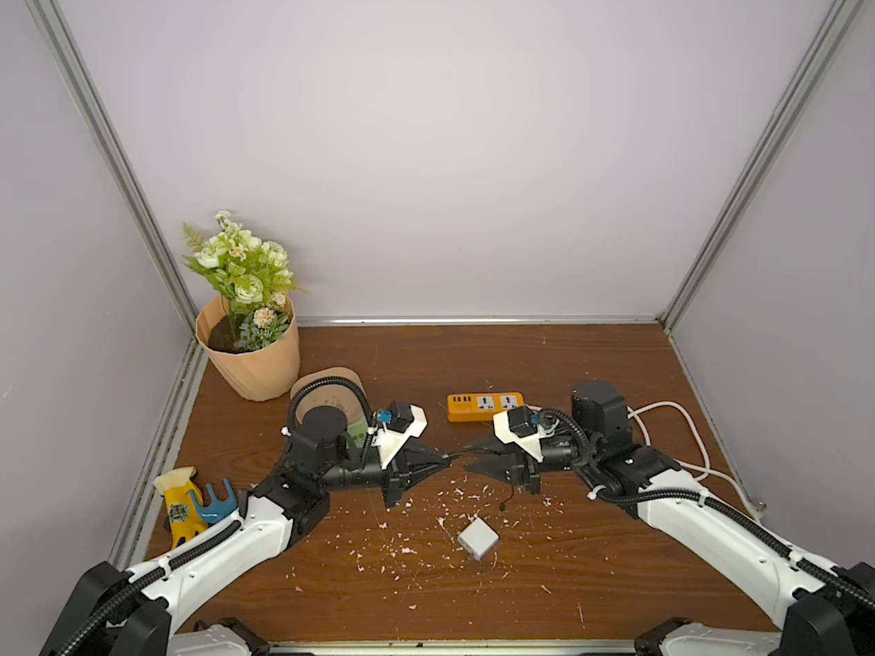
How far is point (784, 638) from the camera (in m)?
0.431
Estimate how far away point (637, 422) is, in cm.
103.9
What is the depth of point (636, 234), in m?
1.060
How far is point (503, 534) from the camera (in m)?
0.895
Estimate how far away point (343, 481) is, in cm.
66.9
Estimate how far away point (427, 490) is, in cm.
95.3
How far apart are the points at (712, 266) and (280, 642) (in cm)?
113.6
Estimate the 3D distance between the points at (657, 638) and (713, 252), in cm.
80.1
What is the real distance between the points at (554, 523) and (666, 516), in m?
0.374
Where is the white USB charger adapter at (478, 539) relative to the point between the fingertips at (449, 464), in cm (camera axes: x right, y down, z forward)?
6.3, 15.8, 14.3
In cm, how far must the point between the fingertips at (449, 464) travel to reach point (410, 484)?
6.5
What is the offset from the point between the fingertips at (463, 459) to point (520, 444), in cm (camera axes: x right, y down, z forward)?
6.4, -3.3, -7.9
